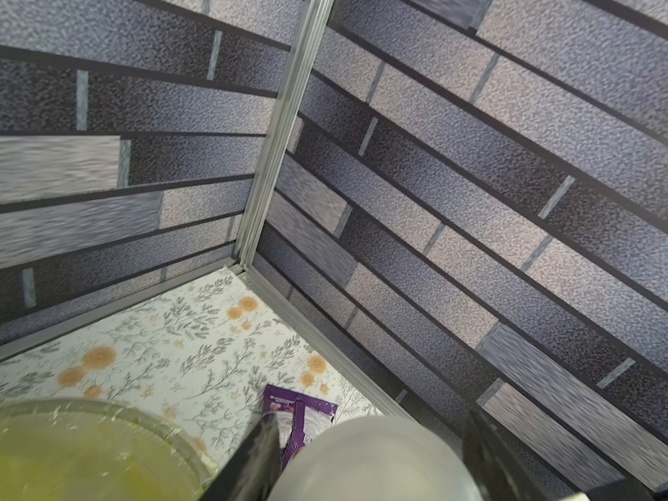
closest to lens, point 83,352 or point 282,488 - Point 282,488
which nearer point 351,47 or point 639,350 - Point 639,350
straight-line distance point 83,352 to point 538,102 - 774 mm
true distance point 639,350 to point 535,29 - 472 mm
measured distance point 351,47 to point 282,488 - 640 mm
